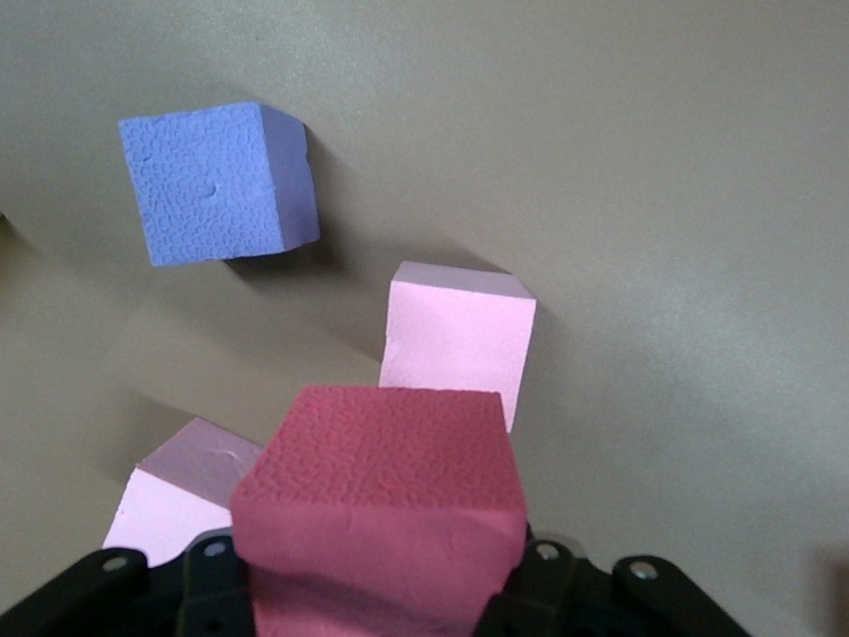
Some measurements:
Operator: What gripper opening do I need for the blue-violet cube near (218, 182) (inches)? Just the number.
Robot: 3.1
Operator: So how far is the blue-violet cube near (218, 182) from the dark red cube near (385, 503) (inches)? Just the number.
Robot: 6.3
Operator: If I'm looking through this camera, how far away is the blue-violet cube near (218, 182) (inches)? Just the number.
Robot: 8.1
